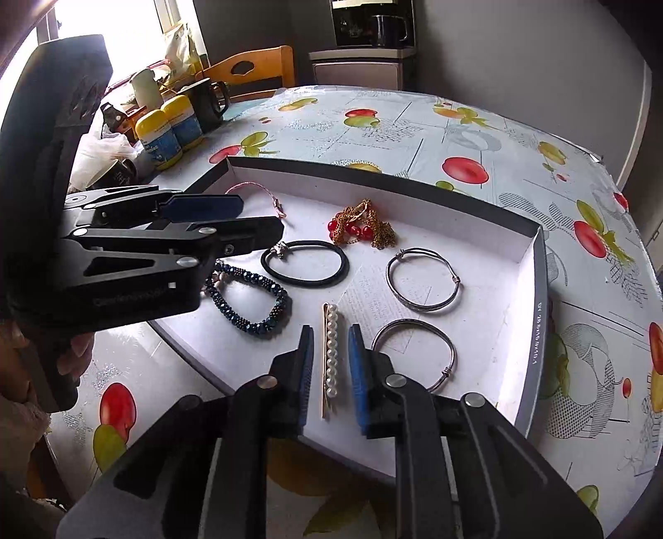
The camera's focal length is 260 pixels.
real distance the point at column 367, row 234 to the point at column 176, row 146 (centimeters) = 39.5
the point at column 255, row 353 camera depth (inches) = 5.8
